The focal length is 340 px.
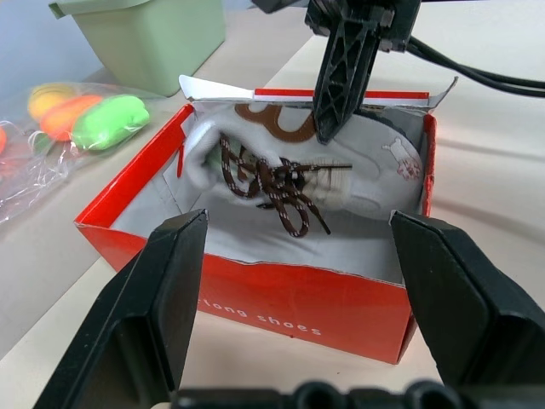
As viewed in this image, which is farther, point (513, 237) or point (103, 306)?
point (513, 237)

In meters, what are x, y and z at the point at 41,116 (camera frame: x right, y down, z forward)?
(-0.308, -0.120, 0.444)

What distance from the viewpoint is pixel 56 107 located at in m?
0.435

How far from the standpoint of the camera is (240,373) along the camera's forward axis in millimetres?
199

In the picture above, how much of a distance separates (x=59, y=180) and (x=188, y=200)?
6.98 inches

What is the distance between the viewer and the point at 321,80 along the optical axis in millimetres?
192

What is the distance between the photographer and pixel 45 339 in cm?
24.1

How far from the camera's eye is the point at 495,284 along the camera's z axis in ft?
0.206

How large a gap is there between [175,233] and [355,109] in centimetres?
15.4

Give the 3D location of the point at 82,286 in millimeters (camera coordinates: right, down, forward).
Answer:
(-152, 65, 267)

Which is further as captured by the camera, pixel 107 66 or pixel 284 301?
pixel 107 66

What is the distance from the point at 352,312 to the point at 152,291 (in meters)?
0.119

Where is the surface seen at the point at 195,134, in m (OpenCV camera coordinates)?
(-0.056, -0.053, 0.246)

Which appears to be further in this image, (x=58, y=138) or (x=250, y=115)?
(x=58, y=138)

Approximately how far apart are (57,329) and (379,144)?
0.850ft

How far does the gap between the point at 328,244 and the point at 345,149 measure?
72 millimetres

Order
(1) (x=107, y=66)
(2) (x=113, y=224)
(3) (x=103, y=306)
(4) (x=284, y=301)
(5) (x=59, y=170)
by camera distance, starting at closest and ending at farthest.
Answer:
(3) (x=103, y=306) → (4) (x=284, y=301) → (2) (x=113, y=224) → (5) (x=59, y=170) → (1) (x=107, y=66)

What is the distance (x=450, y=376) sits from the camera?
7.1cm

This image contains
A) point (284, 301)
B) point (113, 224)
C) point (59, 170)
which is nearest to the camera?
point (284, 301)

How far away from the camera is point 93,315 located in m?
0.060

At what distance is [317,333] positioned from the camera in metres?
0.192

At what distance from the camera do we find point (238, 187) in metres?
0.245

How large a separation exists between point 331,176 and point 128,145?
0.944 ft
